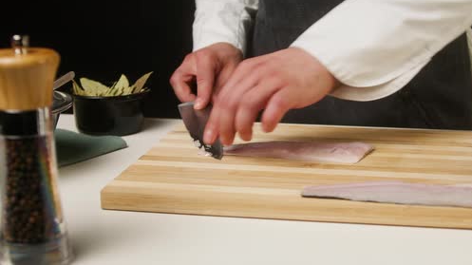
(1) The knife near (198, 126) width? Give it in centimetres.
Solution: It measures about 3.8 cm.
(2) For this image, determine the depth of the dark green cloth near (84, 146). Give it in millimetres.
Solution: 1149 mm.
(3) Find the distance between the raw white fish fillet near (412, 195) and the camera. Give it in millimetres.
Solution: Its depth is about 971 mm.
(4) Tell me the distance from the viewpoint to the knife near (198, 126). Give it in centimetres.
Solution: That's 113.8 cm.
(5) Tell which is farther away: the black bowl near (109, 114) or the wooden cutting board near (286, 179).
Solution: The black bowl sits farther back.
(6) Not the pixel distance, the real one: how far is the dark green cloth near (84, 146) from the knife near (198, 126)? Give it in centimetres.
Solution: It's about 13.5 cm.
